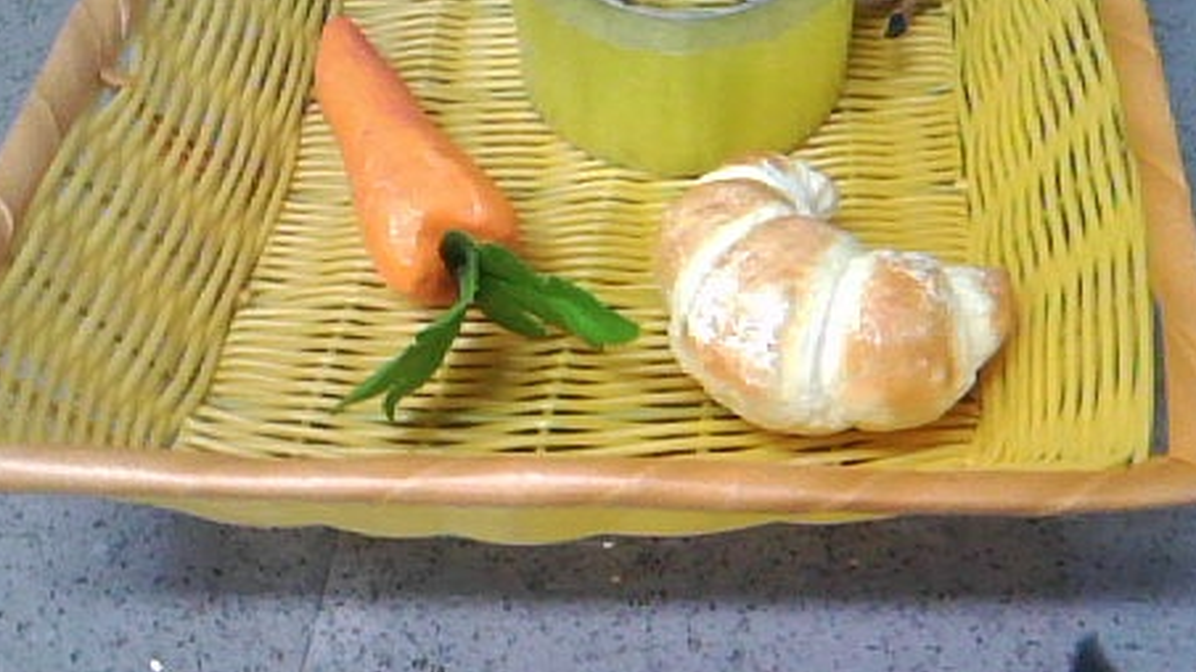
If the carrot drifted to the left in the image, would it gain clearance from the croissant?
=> yes
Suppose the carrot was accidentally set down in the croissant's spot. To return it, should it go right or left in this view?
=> left
